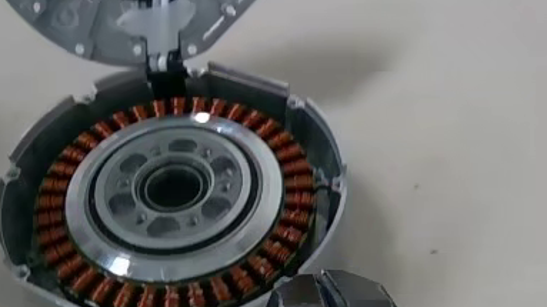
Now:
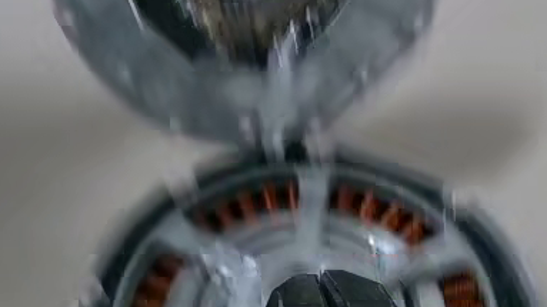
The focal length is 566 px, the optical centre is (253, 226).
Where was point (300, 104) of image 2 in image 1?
[179, 34]
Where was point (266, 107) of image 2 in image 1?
[152, 36]
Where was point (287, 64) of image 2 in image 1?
[168, 1]
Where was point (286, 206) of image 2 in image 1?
[171, 114]
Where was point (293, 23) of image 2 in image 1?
out of view
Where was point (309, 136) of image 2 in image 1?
[188, 59]
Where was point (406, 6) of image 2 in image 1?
out of view
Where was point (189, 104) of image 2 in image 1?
[90, 33]
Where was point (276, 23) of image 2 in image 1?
out of view
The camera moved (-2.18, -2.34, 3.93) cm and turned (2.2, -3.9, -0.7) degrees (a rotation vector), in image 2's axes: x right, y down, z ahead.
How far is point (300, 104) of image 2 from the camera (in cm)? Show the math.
Same point in image 1: (179, 34)
Lens distortion: small
Corrected for the turn = (179, 34) rotated by (-2.2, 3.9, 0.7) degrees = (221, 58)
Disparity in x = 221 − 300 = -79 px
Pixels from centre = 221 − 253 = -32 px
Depth = (focal length × move right − pixels from centre × move ahead) ÷ disparity = (566 × (-2.18) − (-32) × 3.93) ÷ (-79) = (-1233.88 − (-125.76)) ÷ (-79) = -1108.12 ÷ (-79) = 14.0 cm
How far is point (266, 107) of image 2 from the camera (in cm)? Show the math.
Same point in image 1: (152, 36)
Lens distortion: small
Corrected for the turn = (152, 36) rotated by (-2.2, 3.9, 0.7) degrees = (194, 61)
Disparity in x = 194 − 266 = -72 px
Pixels from centre = 194 − 253 = -59 px
Depth = (focal length × move right − pixels from centre × move ahead) ÷ disparity = (566 × (-2.18) − (-59) × 3.93) ÷ (-72) = (-1233.88 − (-231.87)) ÷ (-72) = -1002.01 ÷ (-72) = 13.9 cm
